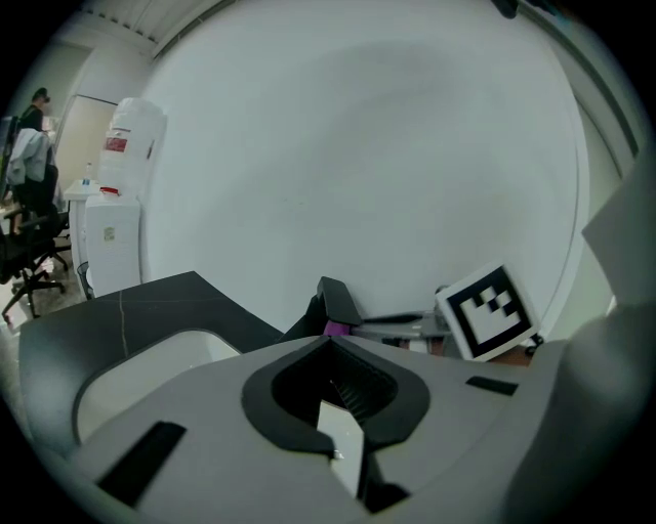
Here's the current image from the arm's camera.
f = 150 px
the point at (284, 285) rearward offset from the point at (352, 144)	78 mm.
the point at (444, 209) depth	212 mm.
the point at (197, 300) distance from viewpoint	303 mm.
